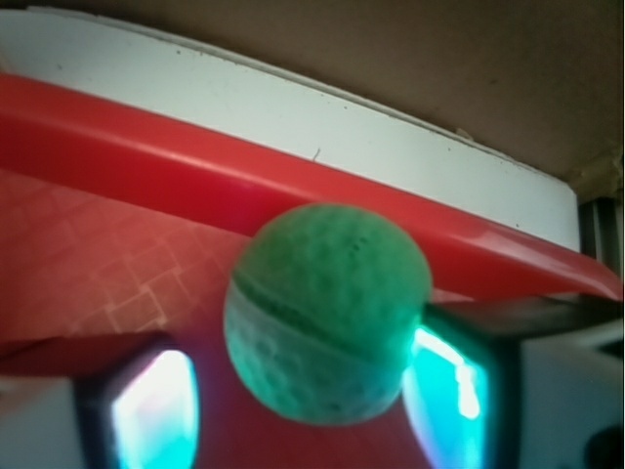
> What's the depth of the point at column 439, row 264 in this frame?
about 0.089 metres
> Give me the depth of the point at column 235, row 19.
about 0.094 metres
> Let me know the depth of the point at column 505, row 264.
about 0.087 metres
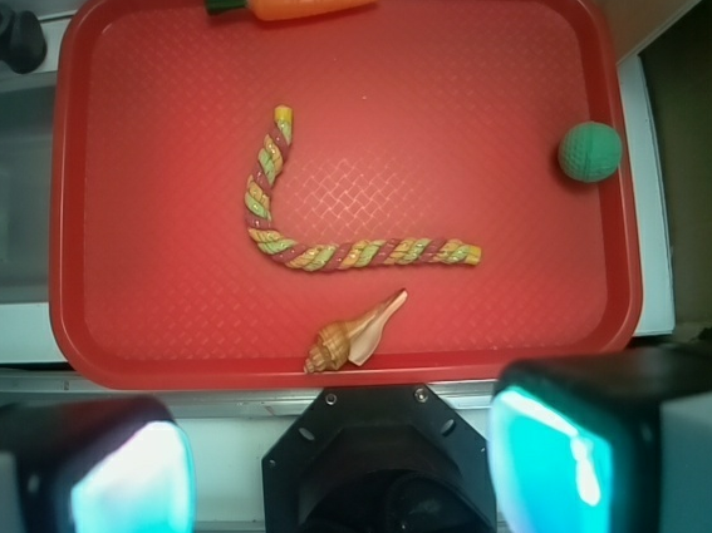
> What's the depth of the seashell at pixel column 353, row 332 in this frame?
about 0.277 metres
> Give me the depth of the green ball at pixel column 589, row 153.
about 0.292 metres
> Let me know the depth of the point at column 279, row 384.
about 0.276 metres
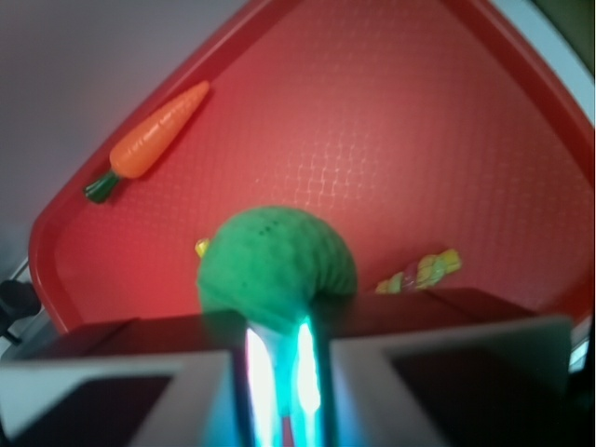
> What's the depth of the point at column 172, row 214 in this frame?
about 0.255 metres
> Give me the depth of the point at column 537, row 209.
about 0.192 metres
> Let me know the depth of the point at column 494, row 147.
about 0.198 metres
